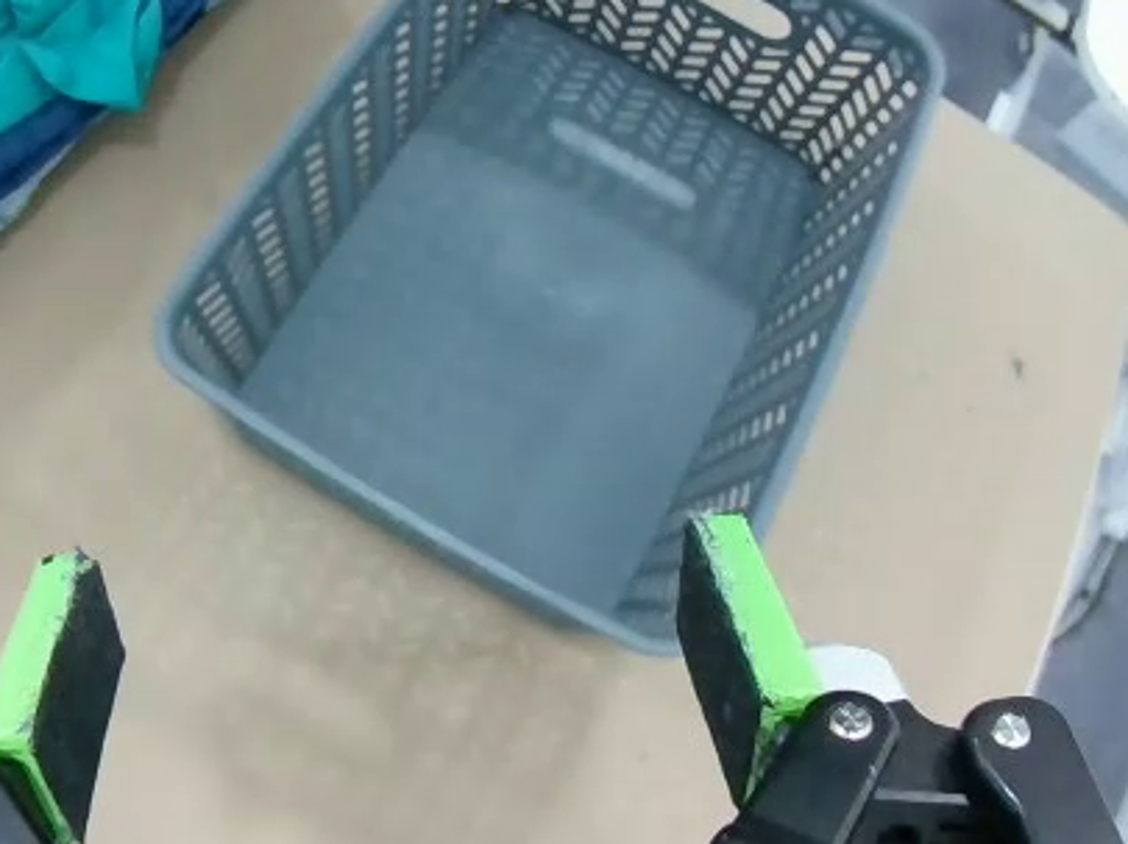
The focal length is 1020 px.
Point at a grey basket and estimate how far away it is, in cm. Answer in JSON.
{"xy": [533, 293], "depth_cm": 49.0}
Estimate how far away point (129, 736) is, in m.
0.407
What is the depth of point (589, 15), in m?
0.529
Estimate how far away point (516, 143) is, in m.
0.519
